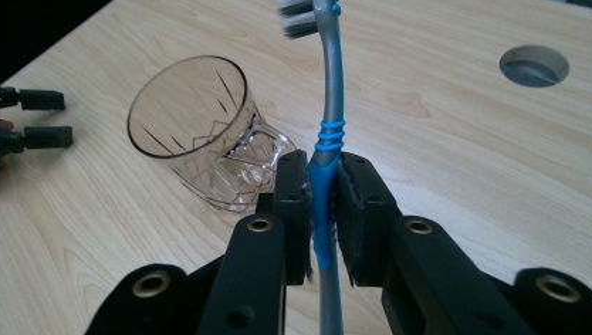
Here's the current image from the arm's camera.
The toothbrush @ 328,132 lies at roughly 9.4 centimetres from the camera.
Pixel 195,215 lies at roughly 26.1 centimetres from the camera.
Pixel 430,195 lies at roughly 22.6 centimetres from the camera.
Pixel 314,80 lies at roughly 30.6 centimetres from the camera.
